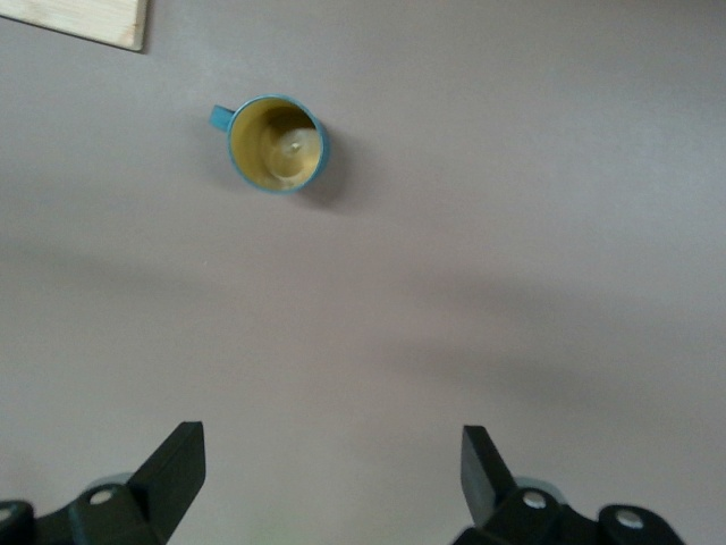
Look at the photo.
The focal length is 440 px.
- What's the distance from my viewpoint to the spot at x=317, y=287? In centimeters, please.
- 49.9 centimetres
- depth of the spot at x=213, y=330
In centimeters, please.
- 51.5 centimetres
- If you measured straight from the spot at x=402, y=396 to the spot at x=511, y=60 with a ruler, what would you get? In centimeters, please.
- 38.6 centimetres
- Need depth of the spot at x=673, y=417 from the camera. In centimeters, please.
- 52.6 centimetres
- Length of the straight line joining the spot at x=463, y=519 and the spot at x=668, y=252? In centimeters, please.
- 41.1 centimetres
